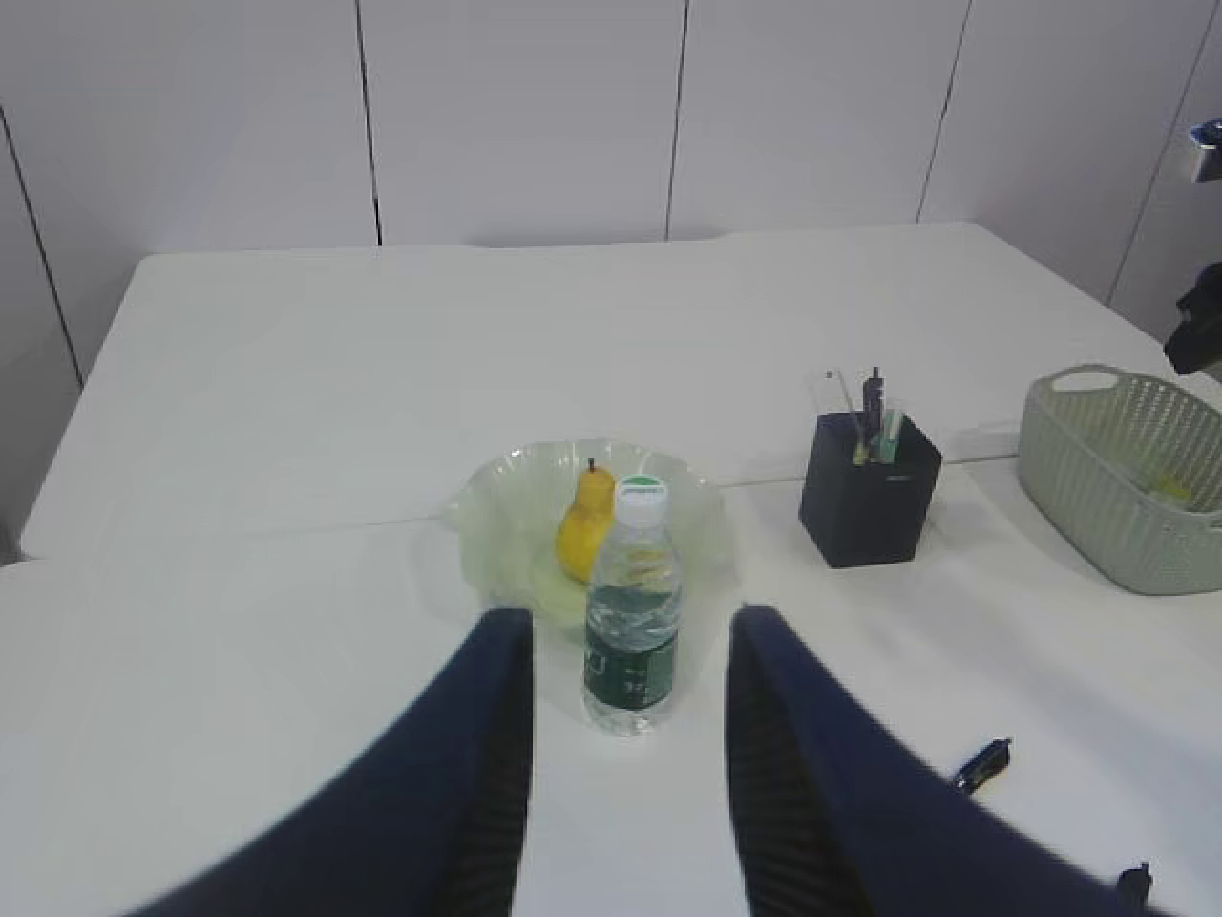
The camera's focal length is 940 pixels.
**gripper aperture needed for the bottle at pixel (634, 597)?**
About 5.4 cm

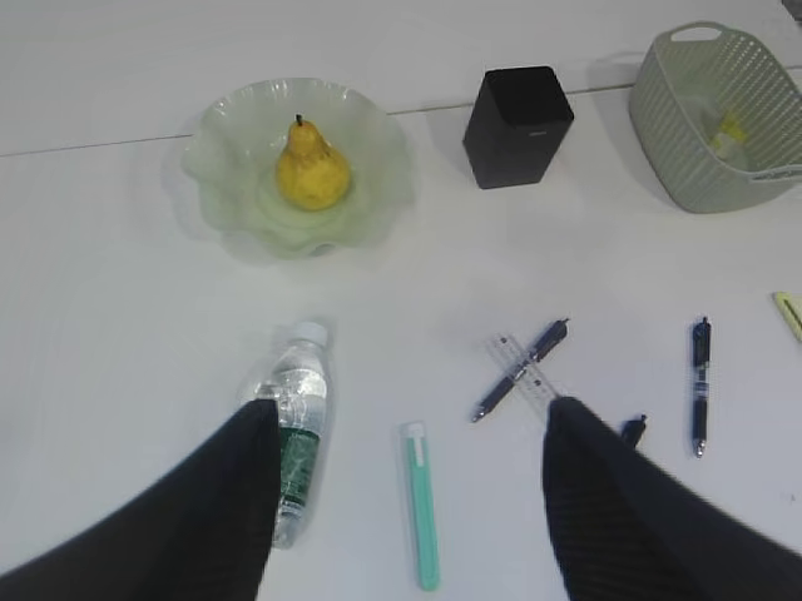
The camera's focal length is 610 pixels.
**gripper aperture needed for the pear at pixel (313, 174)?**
About 7.1 cm

